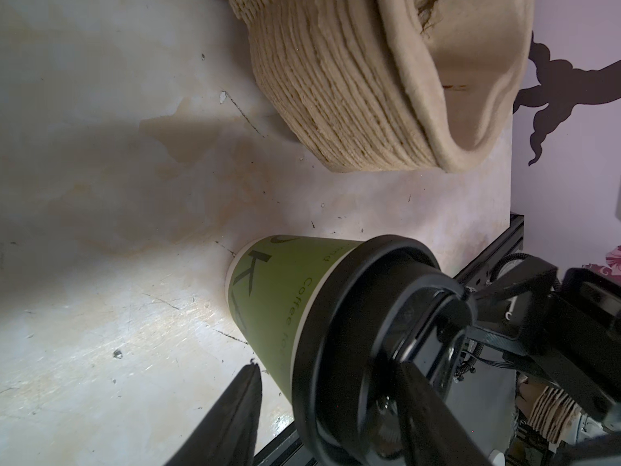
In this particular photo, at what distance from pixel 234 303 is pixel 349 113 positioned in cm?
11.6

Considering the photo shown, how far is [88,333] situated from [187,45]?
148 mm

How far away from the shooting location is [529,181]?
21.20 inches

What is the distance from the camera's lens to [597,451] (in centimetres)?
9.7

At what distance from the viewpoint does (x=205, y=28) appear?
15.4 cm

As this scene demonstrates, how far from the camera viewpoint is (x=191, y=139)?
158 millimetres

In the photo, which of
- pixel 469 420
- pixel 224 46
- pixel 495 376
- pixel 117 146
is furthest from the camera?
pixel 495 376

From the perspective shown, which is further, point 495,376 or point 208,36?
point 495,376

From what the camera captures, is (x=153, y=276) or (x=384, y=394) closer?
(x=384, y=394)

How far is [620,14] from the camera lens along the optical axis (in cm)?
38.1

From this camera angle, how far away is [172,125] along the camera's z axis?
0.497 ft

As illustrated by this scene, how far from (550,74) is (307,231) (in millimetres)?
572

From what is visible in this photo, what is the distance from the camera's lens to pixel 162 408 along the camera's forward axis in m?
0.167

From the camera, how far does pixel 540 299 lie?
0.179m

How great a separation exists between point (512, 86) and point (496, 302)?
12.1cm

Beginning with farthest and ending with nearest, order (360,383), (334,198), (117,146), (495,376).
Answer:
(495,376), (334,198), (117,146), (360,383)

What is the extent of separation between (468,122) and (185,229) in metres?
0.158

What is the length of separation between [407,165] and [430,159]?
0.040 ft

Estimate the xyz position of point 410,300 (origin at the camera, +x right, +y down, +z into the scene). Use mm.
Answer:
(35, 22, 95)

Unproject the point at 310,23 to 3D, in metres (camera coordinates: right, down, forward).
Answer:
(0.000, -0.069, 0.095)

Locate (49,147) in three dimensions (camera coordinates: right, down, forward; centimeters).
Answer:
(-11.3, -3.5, 12.5)

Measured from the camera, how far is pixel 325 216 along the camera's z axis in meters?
0.226

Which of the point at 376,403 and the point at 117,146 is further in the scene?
the point at 117,146
